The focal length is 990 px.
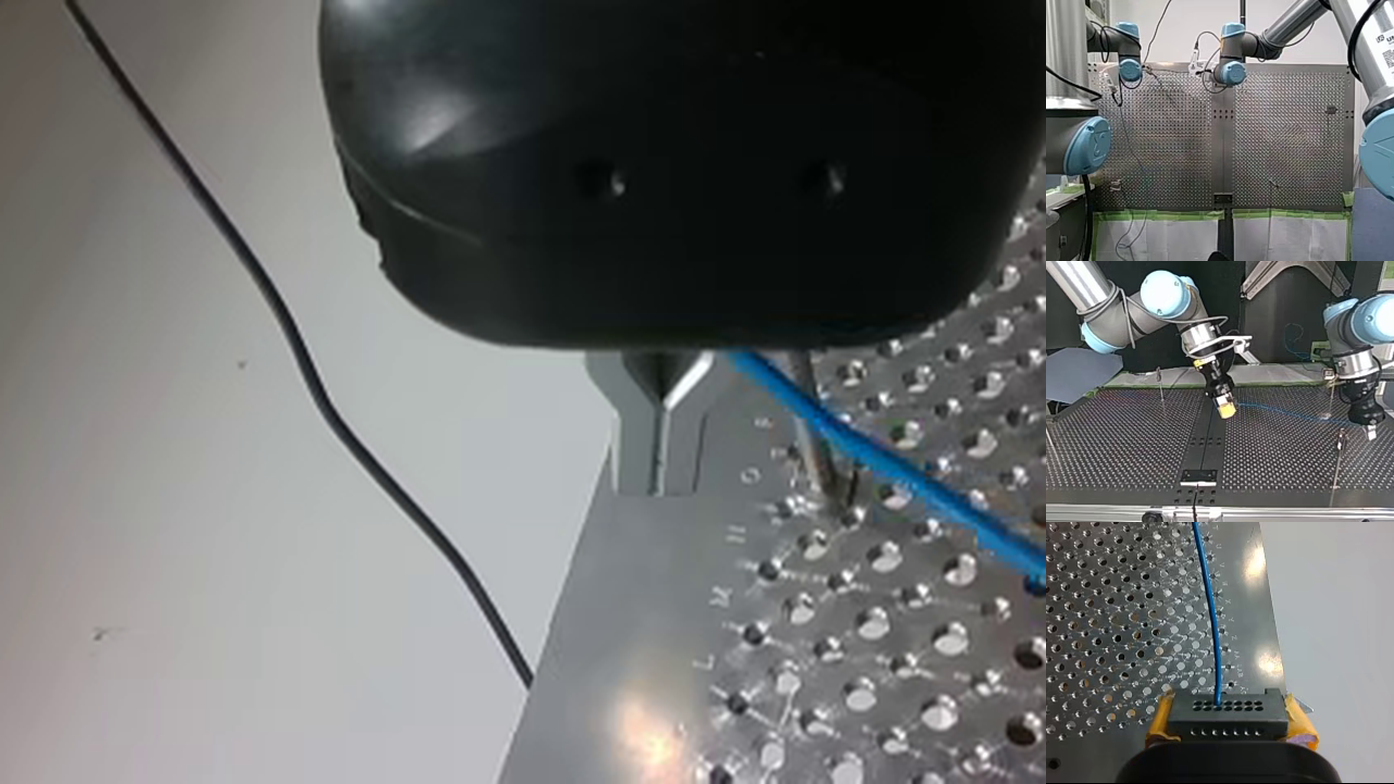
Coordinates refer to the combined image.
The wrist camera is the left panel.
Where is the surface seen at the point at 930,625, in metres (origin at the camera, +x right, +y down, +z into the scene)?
(0.109, 0.063, 0.260)

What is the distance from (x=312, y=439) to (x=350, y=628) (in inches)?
11.14

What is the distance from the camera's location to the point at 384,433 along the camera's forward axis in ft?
4.292

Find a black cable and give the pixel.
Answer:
(321, 393)

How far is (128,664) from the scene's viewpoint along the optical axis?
124.0 centimetres

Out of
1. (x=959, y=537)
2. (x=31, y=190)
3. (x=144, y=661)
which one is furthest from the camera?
(x=31, y=190)

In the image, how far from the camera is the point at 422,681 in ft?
3.601

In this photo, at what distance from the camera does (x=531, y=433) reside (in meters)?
1.231

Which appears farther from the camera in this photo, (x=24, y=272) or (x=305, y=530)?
(x=24, y=272)

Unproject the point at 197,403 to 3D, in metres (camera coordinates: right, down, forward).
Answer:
(-0.457, 0.017, 1.435)

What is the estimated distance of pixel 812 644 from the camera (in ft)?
0.881

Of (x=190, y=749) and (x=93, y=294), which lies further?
(x=93, y=294)

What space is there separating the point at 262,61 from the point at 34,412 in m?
0.773

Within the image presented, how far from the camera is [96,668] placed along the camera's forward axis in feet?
4.121

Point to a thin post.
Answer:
(826,452)

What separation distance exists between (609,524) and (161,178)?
1.641 metres

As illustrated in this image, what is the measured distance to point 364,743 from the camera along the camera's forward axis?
108.5 cm

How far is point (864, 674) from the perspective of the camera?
0.260 meters

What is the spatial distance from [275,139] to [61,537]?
0.752 metres
